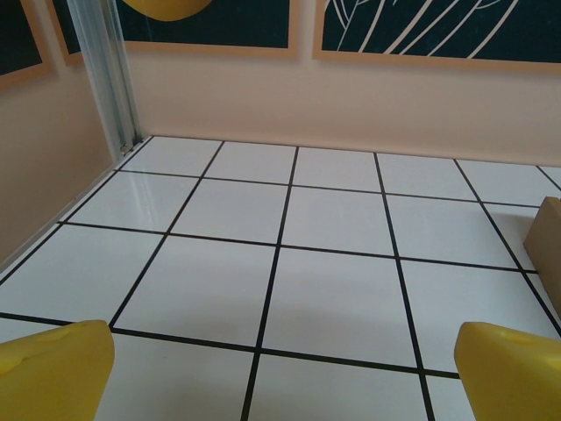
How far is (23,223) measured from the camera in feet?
1.08

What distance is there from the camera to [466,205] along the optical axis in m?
0.35

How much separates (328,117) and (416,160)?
12.9cm

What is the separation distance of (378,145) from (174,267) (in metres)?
0.33

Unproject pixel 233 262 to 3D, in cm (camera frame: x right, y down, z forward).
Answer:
(-3.6, 4.0, 27.9)

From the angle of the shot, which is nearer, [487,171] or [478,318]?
[478,318]

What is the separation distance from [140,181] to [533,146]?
0.49m

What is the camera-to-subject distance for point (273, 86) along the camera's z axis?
1.496 ft

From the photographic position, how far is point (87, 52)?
422mm

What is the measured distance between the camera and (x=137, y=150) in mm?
441

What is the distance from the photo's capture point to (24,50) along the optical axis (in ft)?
1.12

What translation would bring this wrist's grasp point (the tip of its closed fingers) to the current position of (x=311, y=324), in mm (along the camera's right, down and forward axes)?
(21, 41, 139)

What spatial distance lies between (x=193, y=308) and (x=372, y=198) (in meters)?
0.21

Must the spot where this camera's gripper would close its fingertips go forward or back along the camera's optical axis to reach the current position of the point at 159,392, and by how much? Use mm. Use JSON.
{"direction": "forward", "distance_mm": 99}

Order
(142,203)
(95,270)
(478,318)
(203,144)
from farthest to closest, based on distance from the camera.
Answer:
(203,144), (142,203), (95,270), (478,318)

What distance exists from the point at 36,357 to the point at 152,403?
140 millimetres

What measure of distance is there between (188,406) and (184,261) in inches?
4.56

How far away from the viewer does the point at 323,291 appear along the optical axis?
25.6 cm

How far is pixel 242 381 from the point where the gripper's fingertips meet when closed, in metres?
0.12

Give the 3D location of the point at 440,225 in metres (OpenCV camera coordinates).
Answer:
(0.152, 0.013, 0.324)

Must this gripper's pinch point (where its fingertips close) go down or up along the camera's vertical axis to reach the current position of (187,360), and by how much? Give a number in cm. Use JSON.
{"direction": "down", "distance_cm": 5.6}

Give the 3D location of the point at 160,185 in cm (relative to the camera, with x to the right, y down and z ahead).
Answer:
(-12.7, -2.9, 37.2)

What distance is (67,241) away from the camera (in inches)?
11.62

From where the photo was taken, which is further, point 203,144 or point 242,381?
point 203,144

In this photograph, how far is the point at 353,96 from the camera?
17.69 inches

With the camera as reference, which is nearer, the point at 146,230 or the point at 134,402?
the point at 134,402

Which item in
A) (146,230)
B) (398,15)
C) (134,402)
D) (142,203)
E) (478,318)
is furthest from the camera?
(398,15)
